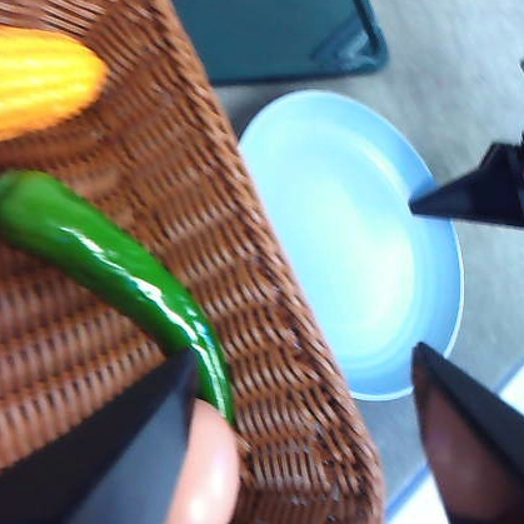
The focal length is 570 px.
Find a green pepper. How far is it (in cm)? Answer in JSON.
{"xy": [30, 208], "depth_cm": 22.1}
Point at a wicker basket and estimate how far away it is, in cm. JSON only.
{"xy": [150, 154], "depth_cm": 27.8}
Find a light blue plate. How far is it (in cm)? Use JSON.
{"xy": [337, 174], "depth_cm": 40.7}
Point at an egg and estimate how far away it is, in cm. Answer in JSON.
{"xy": [205, 493], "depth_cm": 22.0}
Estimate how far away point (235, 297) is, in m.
0.271
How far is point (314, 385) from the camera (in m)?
0.266
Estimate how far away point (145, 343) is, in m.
0.266
